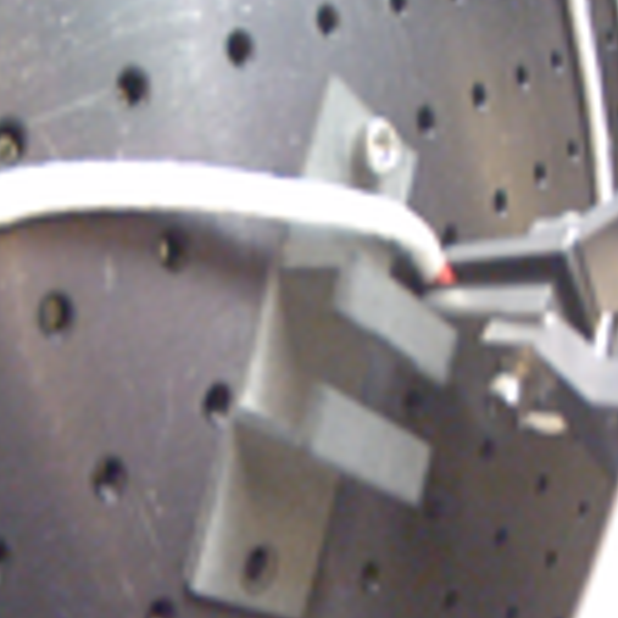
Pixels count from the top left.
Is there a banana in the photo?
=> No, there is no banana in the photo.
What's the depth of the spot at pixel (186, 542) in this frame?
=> 11.1 centimetres
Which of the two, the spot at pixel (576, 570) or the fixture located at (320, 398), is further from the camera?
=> the spot at pixel (576, 570)
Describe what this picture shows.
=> A grey metal bracket with two projecting tabs is mounted on a dark board full of holes, with a thick white cable passing across it towards a dark fitting on the right.
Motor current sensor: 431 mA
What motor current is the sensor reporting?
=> The sensor is reporting a motor current of 431 mA.
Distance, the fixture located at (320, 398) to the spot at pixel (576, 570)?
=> 16.2 centimetres
